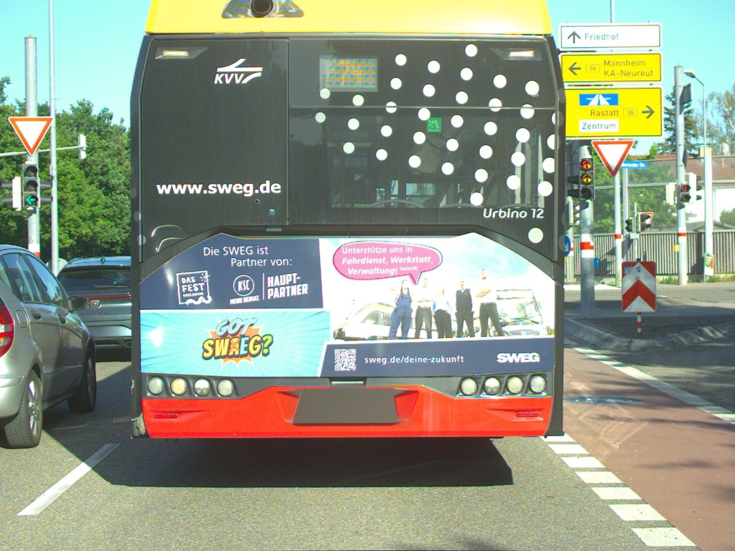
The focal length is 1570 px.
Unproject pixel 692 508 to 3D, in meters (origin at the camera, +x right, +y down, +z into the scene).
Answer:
(1.89, 1.34, 9.13)

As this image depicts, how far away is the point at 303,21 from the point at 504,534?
3.28 metres

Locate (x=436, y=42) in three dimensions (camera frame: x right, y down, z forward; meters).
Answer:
(0.39, -1.32, 8.99)

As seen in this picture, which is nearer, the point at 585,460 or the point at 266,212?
the point at 266,212

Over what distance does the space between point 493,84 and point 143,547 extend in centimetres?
323

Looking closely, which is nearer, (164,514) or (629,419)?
(164,514)

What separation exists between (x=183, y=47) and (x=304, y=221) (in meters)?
1.21

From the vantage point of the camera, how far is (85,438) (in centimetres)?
1268

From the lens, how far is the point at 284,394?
910cm

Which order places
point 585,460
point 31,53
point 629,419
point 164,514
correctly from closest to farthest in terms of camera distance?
1. point 164,514
2. point 585,460
3. point 629,419
4. point 31,53

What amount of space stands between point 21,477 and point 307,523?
2.82m

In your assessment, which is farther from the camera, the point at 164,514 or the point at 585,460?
the point at 585,460

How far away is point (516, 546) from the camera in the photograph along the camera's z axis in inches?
317

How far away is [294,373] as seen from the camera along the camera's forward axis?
9.08 meters

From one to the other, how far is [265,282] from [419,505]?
1.61m

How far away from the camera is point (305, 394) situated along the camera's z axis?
9.11 m

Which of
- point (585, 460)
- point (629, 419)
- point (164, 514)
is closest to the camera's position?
point (164, 514)

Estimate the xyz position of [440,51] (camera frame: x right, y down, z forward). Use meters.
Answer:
(0.42, -1.27, 8.96)

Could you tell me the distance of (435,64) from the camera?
9019mm

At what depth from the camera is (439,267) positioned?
29.7 feet

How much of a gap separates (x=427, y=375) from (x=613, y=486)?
1761 mm

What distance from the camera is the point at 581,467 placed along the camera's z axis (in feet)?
36.0

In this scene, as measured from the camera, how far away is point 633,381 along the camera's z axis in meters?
17.6
